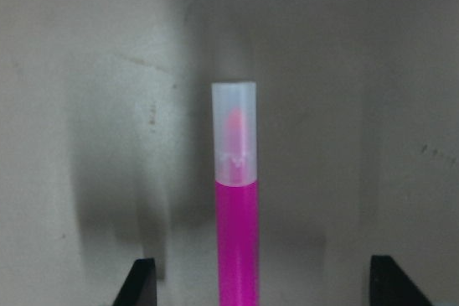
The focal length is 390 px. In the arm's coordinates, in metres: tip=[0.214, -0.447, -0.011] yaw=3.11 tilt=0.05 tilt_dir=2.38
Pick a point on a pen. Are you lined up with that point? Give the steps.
Pen: at (233, 98)
Going straight down, the gripper lands at: (261, 269)
Error right in the image: about -0.010 m
Error up in the image: about 0.071 m
Image right, in the arm's axes = (cos(yaw), sin(yaw)) = (cos(3.11), sin(3.11)) = (-1.000, 0.032)
Image up, in the arm's axes = (-sin(yaw), cos(yaw)) = (-0.032, -1.000)
Move = error right * image right + error up * image up = -0.010 * (-1.000, 0.032) + 0.071 * (-0.032, -1.000) = (0.008, -0.071) m
Goal = tip + move = (0.214, -0.447) + (0.008, -0.071) = (0.222, -0.518) m
Length of the move = sqrt(0.008^2 + (-0.071)^2) = 0.071 m
Lined up (within 0.02 m)? 0.071 >= 0.02, so no
